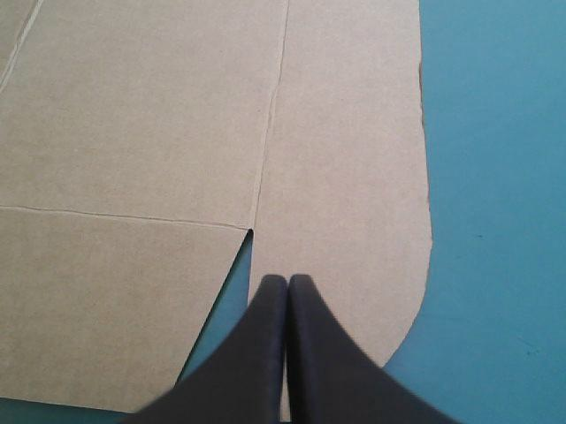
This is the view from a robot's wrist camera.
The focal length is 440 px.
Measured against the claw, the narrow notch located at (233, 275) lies left.
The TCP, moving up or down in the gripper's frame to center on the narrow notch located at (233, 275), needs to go 2.0 inches down.
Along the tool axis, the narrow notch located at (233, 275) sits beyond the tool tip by 3.9 inches.
